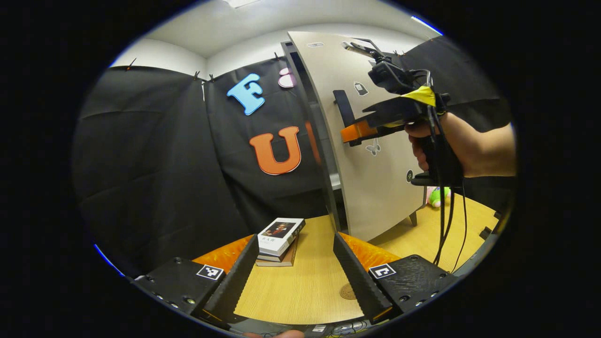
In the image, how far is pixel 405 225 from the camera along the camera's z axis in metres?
0.52

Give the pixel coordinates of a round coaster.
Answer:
(348,291)

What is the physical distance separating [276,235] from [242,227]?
472 millimetres

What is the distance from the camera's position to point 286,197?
92.0 cm

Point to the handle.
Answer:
[344, 107]

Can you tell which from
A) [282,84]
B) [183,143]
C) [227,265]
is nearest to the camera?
[227,265]

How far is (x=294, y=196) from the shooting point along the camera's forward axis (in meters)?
0.92

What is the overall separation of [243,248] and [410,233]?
66.2cm

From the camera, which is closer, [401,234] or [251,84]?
[401,234]

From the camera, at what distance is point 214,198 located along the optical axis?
77.9cm

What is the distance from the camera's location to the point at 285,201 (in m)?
0.92

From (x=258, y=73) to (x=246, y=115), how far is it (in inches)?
15.24

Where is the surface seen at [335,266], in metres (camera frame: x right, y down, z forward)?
(0.137, 0.407, 0.437)

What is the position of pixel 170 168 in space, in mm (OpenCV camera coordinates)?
(-647, -12, 557)

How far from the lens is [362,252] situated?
0.10 meters

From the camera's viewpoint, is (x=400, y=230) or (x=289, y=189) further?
(x=289, y=189)

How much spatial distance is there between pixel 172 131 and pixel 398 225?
127.1cm

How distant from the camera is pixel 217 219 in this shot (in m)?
0.76

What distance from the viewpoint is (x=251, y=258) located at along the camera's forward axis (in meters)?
0.11
